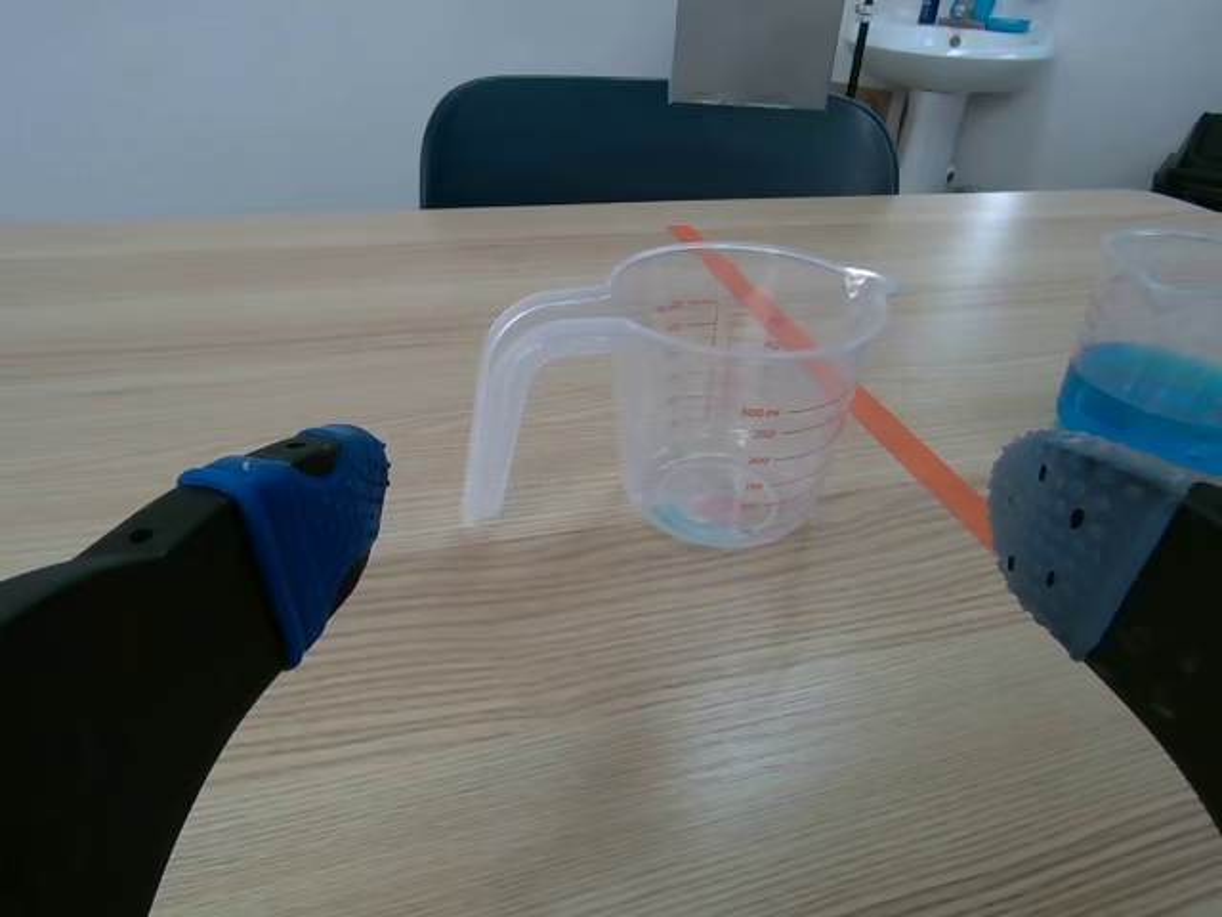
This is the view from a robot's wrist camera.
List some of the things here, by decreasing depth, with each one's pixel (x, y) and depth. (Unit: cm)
1. white pedestal sink: [938, 65]; 159.7 cm
2. dark blue chair: [499, 140]; 62.2 cm
3. orange tape strip: [951, 490]; 30.2 cm
4. beaker with blue liquid: [1144, 373]; 30.0 cm
5. clear plastic measuring cup: [739, 365]; 20.6 cm

